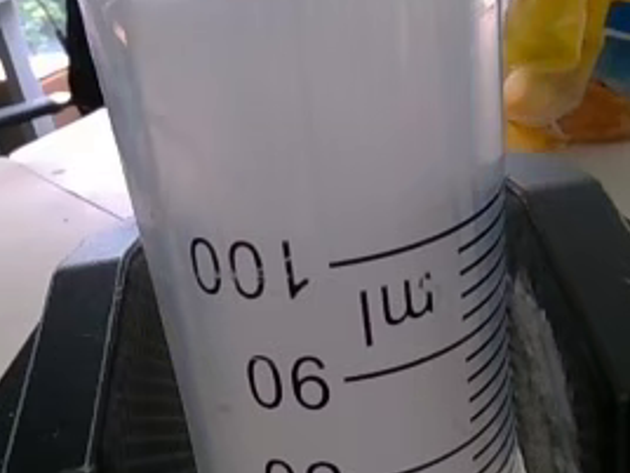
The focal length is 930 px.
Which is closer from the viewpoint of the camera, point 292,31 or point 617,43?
point 292,31

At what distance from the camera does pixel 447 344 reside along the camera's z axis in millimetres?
78

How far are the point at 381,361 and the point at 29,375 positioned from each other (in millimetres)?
28

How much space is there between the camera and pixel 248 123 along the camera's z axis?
69 millimetres

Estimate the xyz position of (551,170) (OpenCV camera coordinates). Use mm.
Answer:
(21, -6, 85)

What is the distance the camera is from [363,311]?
74 mm

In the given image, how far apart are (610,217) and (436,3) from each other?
0.023 meters

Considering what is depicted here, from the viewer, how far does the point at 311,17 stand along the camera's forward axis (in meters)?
0.067

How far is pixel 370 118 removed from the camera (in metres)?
0.070

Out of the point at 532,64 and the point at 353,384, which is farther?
the point at 532,64

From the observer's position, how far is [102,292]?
7.6 cm

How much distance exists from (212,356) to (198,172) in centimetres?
1.6

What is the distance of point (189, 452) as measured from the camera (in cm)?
8.4

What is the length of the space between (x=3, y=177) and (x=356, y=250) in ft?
1.543

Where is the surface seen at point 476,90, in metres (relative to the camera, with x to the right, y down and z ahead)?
(0.013, -0.012, 0.074)

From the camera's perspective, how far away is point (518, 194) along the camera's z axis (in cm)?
8.1

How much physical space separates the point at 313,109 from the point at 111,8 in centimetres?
1.7

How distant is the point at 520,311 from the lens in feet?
0.269

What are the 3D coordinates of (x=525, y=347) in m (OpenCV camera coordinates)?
(0.018, 0.009, 0.082)

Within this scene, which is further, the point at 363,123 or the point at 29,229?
the point at 29,229
